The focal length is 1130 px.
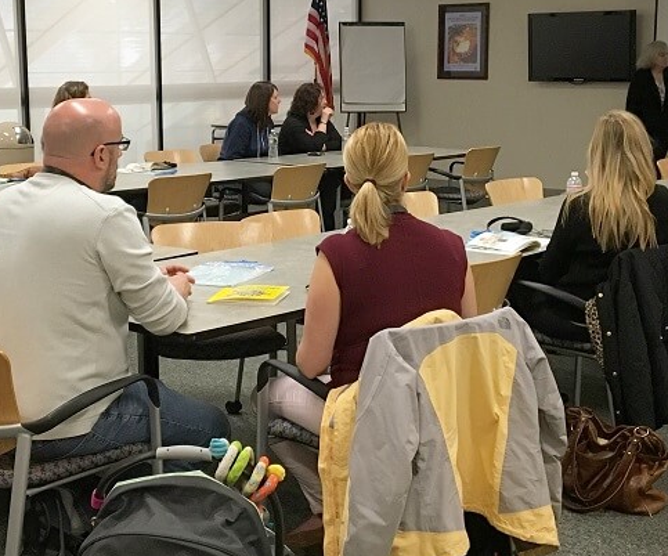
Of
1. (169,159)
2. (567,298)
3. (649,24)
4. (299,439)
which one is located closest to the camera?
(299,439)

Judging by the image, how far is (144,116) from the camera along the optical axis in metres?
10.3

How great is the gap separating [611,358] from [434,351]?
4.05ft

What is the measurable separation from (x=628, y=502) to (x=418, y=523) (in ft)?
3.92

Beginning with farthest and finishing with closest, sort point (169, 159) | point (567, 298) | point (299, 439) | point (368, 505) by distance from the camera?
1. point (169, 159)
2. point (567, 298)
3. point (299, 439)
4. point (368, 505)

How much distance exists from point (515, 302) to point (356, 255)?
1.54m

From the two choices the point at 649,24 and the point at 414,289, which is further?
the point at 649,24

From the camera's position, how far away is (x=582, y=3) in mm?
10232

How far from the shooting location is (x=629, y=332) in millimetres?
3511

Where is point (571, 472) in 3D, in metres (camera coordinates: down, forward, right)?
(0.61, 3.52, 0.75)

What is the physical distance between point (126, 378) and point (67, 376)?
0.14 metres

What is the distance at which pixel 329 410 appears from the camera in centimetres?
254

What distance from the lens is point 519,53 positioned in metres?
10.8

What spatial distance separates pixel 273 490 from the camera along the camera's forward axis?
241cm

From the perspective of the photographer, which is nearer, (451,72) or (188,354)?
(188,354)

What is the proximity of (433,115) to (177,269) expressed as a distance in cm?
867

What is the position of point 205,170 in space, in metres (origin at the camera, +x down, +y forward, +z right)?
(-0.67, 7.04, -0.80)

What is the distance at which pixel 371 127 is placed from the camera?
2.91 metres

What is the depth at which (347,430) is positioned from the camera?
98.4 inches

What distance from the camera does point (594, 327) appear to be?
3666mm

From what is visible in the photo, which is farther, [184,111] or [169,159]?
[184,111]

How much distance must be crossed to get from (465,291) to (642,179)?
3.55ft

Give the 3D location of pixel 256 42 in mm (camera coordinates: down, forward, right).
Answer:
(-2297, 11027, -754)
